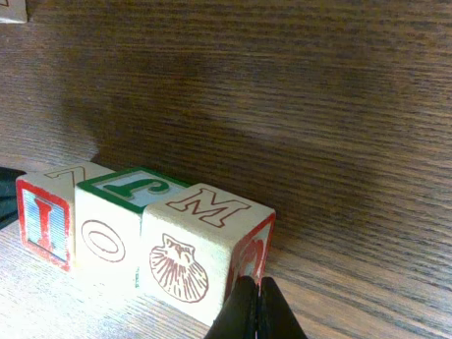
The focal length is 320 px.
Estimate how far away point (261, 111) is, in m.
0.103
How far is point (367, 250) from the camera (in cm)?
9.8
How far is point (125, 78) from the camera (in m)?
0.123
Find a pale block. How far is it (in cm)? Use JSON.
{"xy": [44, 187], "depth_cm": 11.0}
